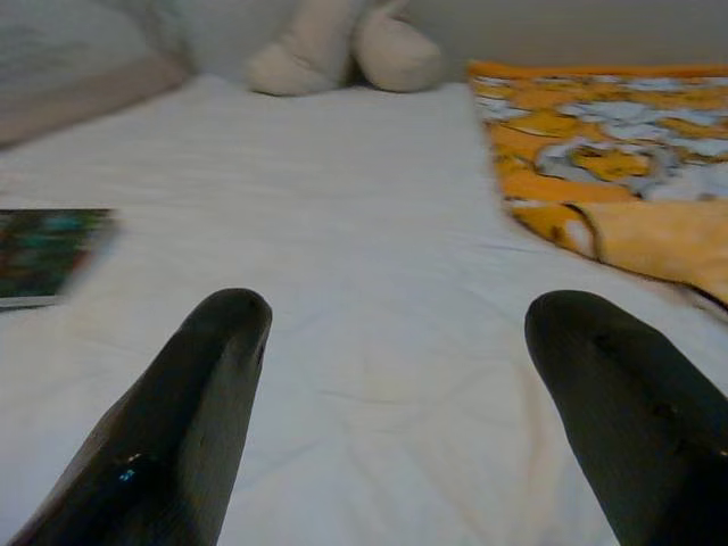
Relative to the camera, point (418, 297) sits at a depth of 15.3 in.
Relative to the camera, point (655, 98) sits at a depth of 34.4 in.
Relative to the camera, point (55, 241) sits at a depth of 17.5 in.
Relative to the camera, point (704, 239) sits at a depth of 14.9 in.
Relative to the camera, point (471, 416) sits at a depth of 11.2 in.
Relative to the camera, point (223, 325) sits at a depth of 3.2 in.
